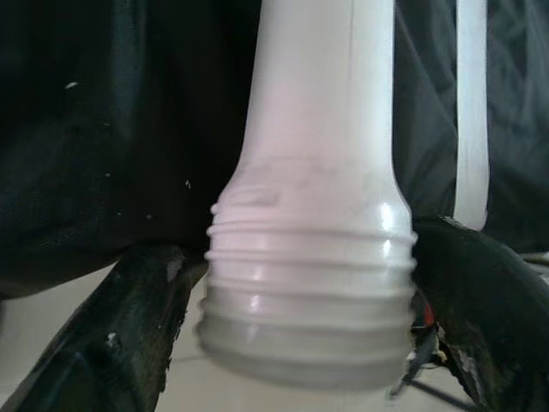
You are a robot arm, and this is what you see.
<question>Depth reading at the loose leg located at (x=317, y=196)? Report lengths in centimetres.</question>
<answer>6.5 cm</answer>
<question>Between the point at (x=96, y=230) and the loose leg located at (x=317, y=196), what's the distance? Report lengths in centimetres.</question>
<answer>5.9 cm</answer>
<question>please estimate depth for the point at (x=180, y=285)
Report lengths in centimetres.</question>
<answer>7.3 cm</answer>
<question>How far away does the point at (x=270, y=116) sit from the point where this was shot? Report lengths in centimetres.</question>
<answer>7.7 cm</answer>
